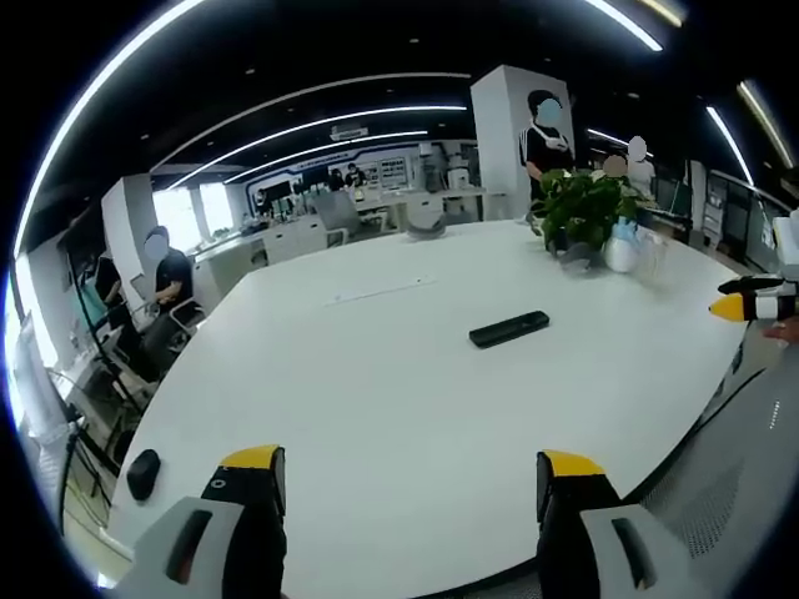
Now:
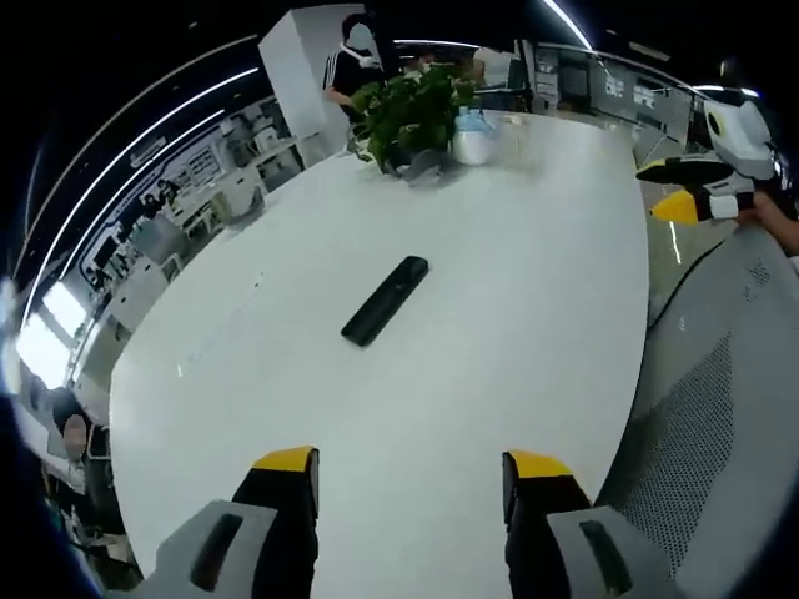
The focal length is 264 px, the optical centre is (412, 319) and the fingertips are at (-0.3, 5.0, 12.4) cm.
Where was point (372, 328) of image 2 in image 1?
[492, 340]
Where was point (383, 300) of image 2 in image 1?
[508, 327]
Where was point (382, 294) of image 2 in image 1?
[508, 324]
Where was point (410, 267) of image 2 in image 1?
[536, 317]
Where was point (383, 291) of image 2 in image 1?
[511, 323]
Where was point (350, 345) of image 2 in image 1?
[470, 344]
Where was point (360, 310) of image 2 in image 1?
[489, 326]
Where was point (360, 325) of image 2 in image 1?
[485, 334]
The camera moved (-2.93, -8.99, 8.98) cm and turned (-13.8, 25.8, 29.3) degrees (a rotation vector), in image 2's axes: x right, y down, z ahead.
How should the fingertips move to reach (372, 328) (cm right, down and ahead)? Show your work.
Match in image 1: (492, 340)
Lens distortion: small
Corrected for the turn = (492, 340) rotated by (13.8, -25.8, -29.3) degrees = (359, 267)
Shift in y = 267 − 328 = -61 px
Pixels from centre = 267 − 319 = -52 px
Depth = (focal length × move down − pixels from centre × move ahead) / shift = (264 × (-8.99) − (-52) × 8.98) / (-61) = (-2373.36 − (-466.96)) / (-61) = -1906.4 / (-61) = 31.3 cm
Right of the camera = (x − centre x) × depth / focal length = (372 − 412) × 31.3 / 264 = -4.7 cm
Down from the camera = (y − centre y) × depth / focal length = (328 − 319) × 31.3 / 264 = 1.1 cm
Offset = (right, down, depth) − fingertips = (-4.7, 1.1, 31.3) − (-0.3, 5.0, 12.4) = (-4.4, -3.9, 18.9) cm
Would closing now pinch that exact spot? no
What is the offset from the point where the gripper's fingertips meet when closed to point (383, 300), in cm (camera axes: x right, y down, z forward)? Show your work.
Match in image 1: (508, 327)
Lens distortion: small
Corrected for the turn = (508, 327) rotated by (13.8, -25.8, -29.3) degrees = (366, 248)
Shift in y = 248 − 300 = -52 px
Pixels from centre = 248 − 319 = -71 px
Depth = (focal length × move down − pixels from centre × move ahead) / shift = (264 × (-8.99) − (-71) × 8.98) / (-52) = (-2373.36 − (-637.58)) / (-52) = -1735.78 / (-52) = 33.4 cm
Right of the camera = (x − centre x) × depth / focal length = (383 − 412) × 33.4 / 264 = -3.7 cm
Down from the camera = (y − centre y) × depth / focal length = (300 − 319) × 33.4 / 264 = -2.4 cm
Offset = (right, down, depth) − fingertips = (-3.7, -2.4, 33.4) − (-0.3, 5.0, 12.4) = (-3.4, -7.4, 21.0) cm
Would closing now pinch that exact spot? no
